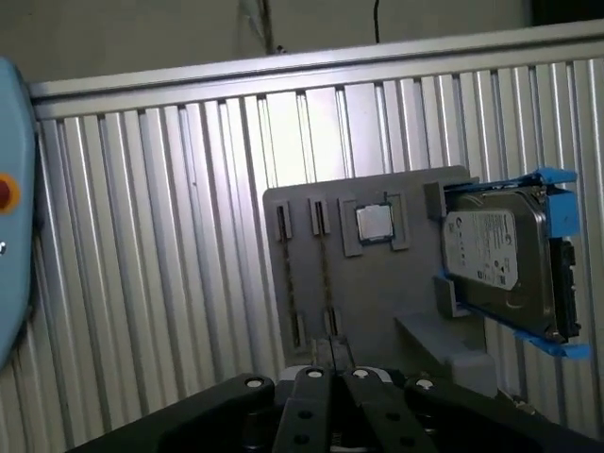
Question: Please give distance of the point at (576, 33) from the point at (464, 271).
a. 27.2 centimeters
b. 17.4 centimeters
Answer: a

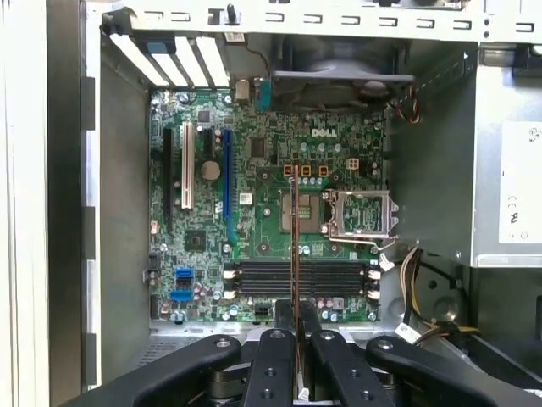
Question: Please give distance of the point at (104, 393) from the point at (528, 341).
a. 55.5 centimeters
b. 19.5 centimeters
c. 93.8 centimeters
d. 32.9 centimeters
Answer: d

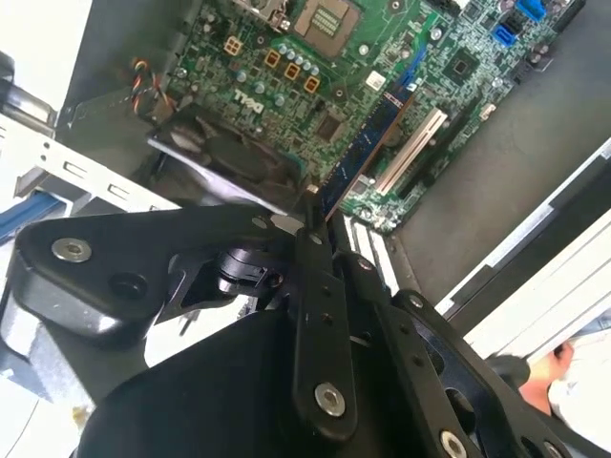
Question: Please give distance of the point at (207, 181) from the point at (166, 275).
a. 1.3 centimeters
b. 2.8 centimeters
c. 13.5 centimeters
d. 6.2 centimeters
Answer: c

